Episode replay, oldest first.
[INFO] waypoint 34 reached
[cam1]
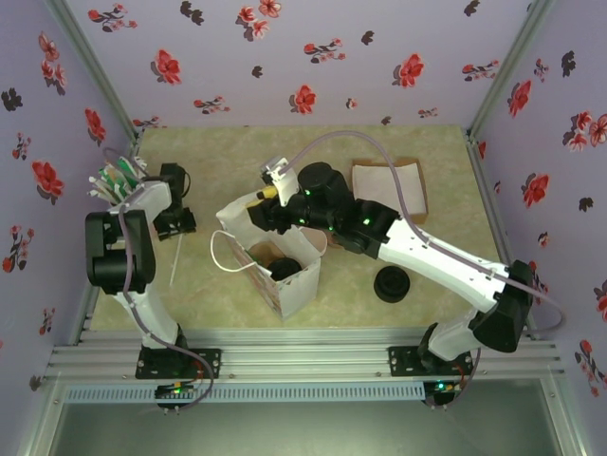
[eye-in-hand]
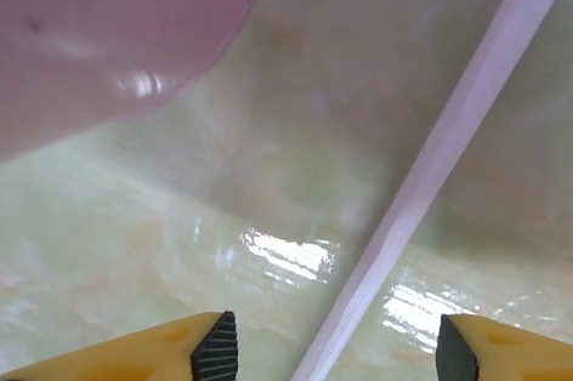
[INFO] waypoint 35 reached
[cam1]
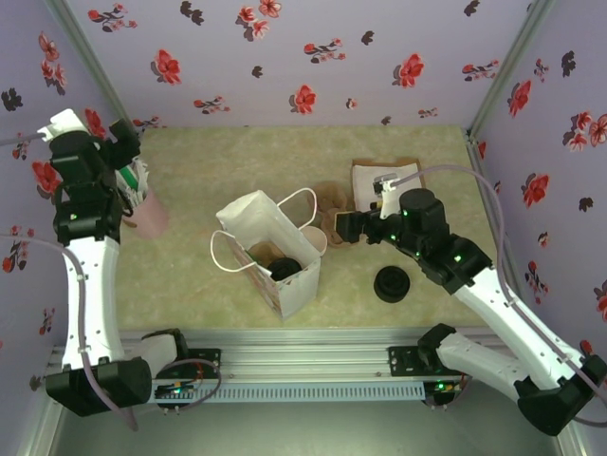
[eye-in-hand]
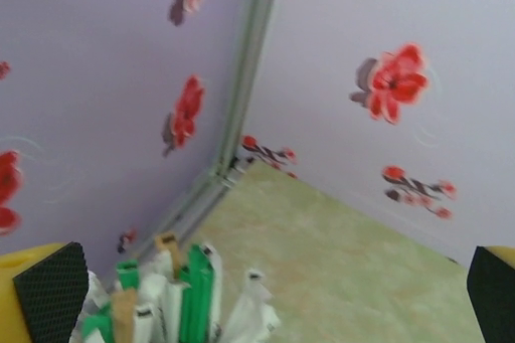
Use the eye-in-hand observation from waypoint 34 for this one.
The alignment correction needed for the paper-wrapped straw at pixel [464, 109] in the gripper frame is 0.026 m to the right and 0.033 m up.
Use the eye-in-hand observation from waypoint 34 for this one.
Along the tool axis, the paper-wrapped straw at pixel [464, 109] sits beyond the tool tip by 0.022 m.
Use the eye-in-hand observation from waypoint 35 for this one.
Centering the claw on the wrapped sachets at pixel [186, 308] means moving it 0.068 m to the left and 0.198 m down.
